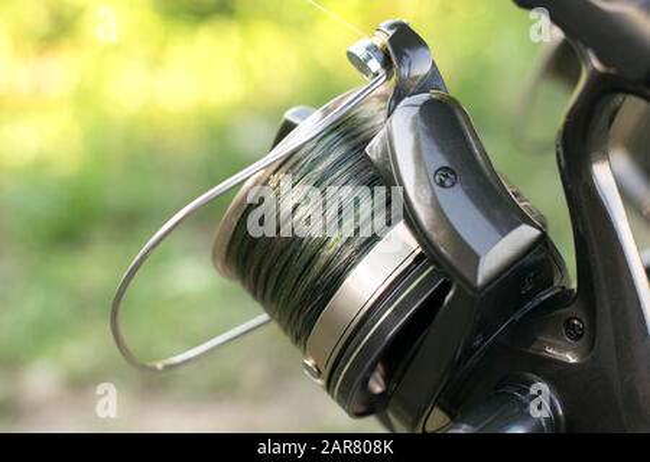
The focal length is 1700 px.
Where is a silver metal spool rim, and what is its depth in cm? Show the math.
Position in the image: (357, 299)
Edge pixels: (306, 370), (408, 227)
Span in pixels = sqrt((408 - 306)^2 + (370 - 227)^2) = 176 px
Actual span: about 3.8 cm
Depth = focal length * actual span / span in pixels = 1700 * 3.8 / 176 = 36.7 cm
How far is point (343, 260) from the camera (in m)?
0.372
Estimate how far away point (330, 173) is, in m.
0.383
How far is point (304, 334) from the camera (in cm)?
38.4
